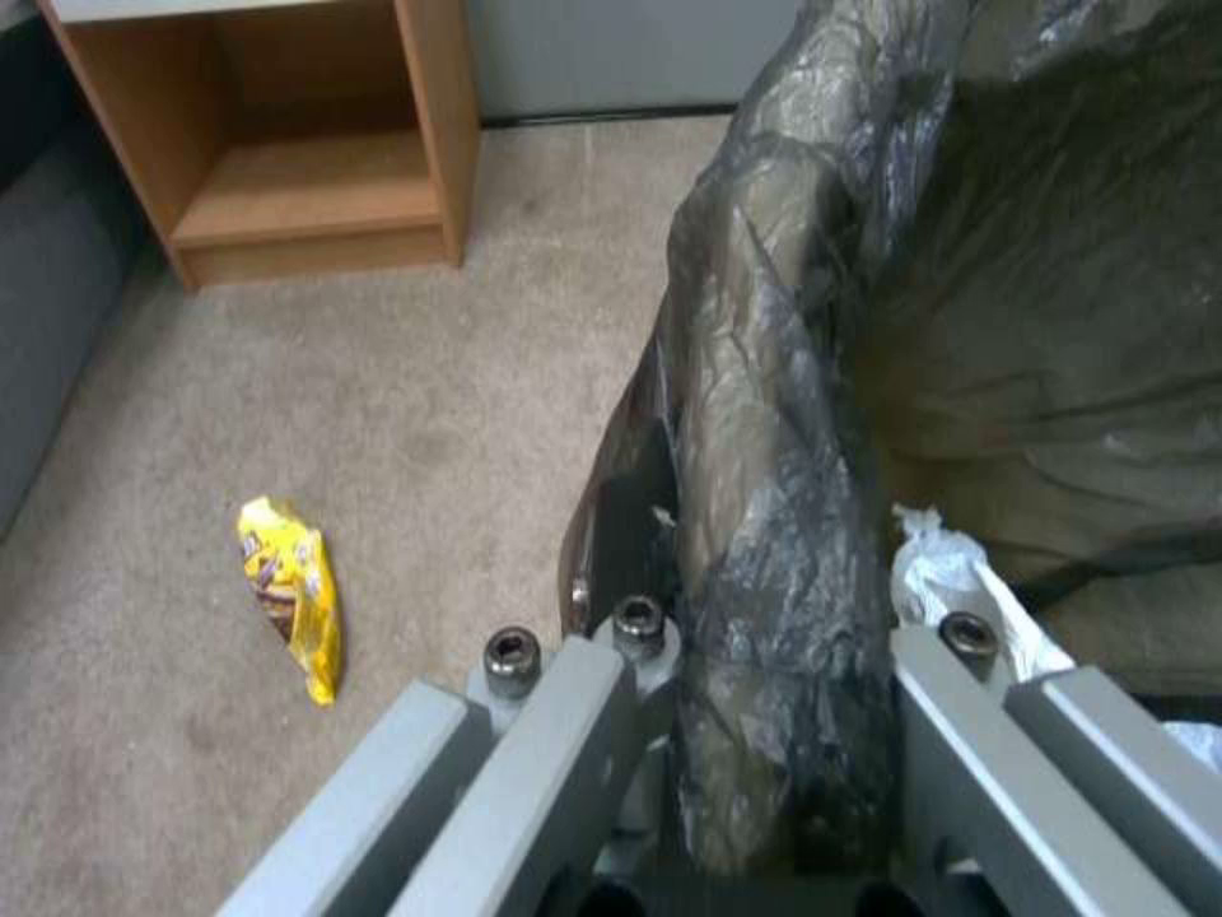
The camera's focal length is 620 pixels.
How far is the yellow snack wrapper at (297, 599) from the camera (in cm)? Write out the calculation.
Real size: about 7.2 cm
Edges: (263, 609), (335, 590)
Size in the image = sqrt((335 - 263)^2 + (609 - 590)^2) = 74 px
Depth = focal length * real size / size in the image = 620 * 7.2 / 74 = 60.3 cm
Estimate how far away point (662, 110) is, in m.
1.079
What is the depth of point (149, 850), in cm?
50.9
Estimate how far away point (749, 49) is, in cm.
101.8
